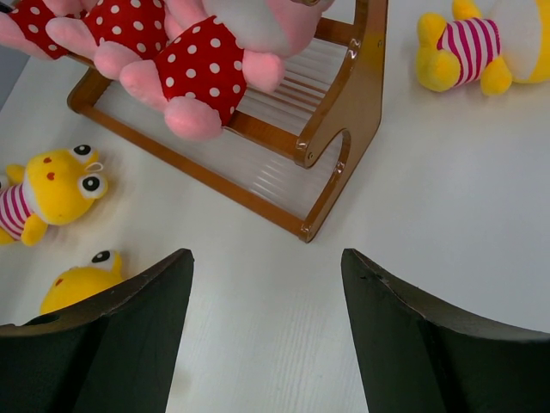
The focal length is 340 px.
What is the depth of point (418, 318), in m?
0.076
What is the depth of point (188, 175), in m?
0.501
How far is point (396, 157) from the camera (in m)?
0.428
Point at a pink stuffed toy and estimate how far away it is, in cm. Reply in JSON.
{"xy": [237, 43], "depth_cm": 27.4}
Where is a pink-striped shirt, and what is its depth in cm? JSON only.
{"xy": [473, 39], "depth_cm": 37.9}
